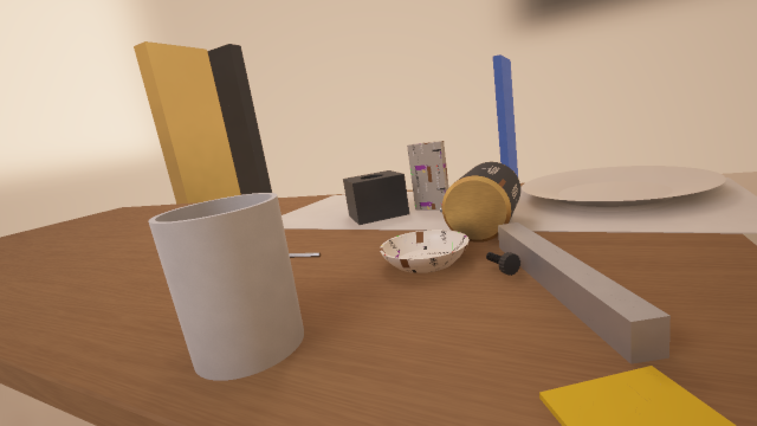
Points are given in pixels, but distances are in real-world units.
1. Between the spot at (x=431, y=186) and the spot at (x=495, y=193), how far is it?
20 centimeters
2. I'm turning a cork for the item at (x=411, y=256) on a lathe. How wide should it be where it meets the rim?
8 centimeters
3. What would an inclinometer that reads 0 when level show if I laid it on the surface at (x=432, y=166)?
90°
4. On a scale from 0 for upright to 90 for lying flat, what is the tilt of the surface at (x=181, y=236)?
1°
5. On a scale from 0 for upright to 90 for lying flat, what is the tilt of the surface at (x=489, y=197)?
0°
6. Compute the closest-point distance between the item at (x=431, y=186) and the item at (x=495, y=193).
6 centimeters
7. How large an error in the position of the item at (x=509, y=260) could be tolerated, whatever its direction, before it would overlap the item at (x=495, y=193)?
6 centimeters
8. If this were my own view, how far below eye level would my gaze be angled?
13°
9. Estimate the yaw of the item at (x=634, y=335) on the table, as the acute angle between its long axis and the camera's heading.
0°
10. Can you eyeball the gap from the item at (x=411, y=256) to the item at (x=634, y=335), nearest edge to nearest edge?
3 centimeters
